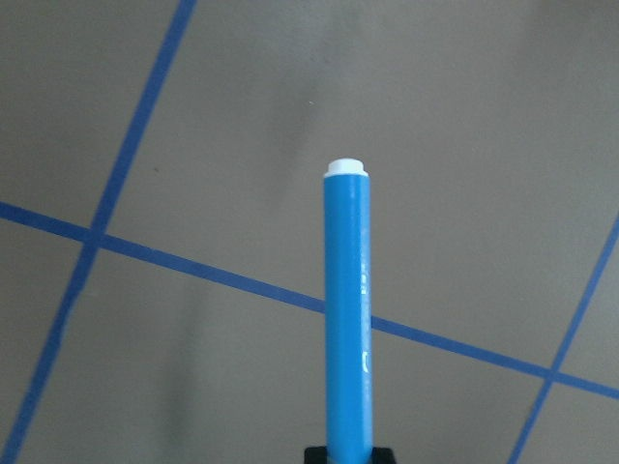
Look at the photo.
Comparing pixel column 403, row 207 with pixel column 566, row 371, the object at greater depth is pixel column 566, row 371.
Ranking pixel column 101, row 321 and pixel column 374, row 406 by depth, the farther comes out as pixel column 374, row 406.
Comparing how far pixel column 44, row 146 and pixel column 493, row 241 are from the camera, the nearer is pixel column 44, row 146.
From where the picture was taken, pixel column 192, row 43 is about 289mm away.
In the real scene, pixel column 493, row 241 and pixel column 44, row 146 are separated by 337mm, point to point.
